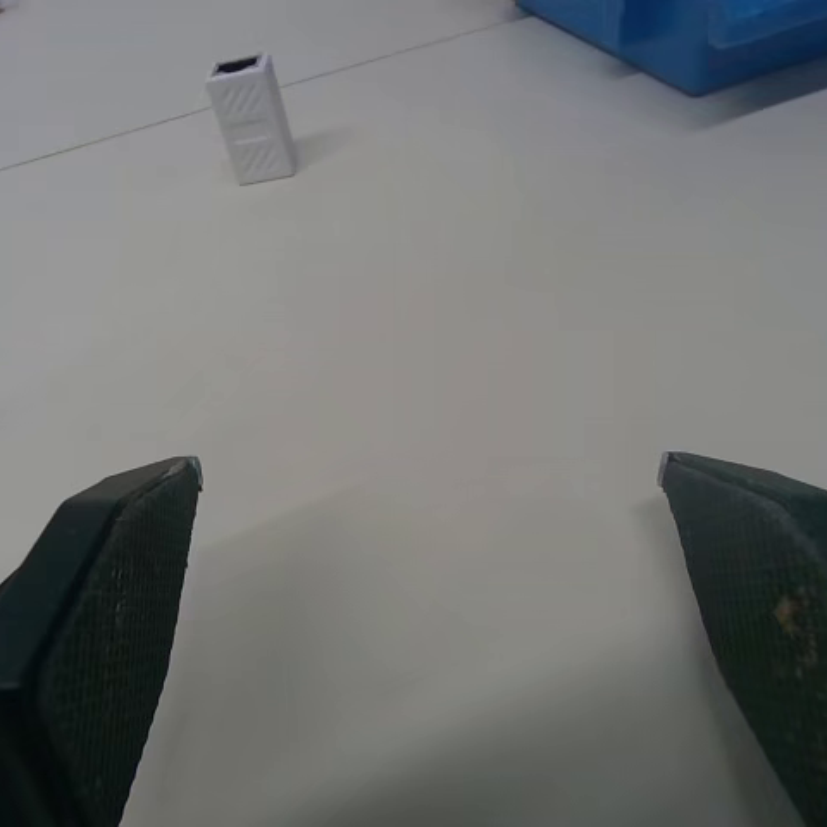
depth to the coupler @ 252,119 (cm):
21
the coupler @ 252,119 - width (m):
0.02
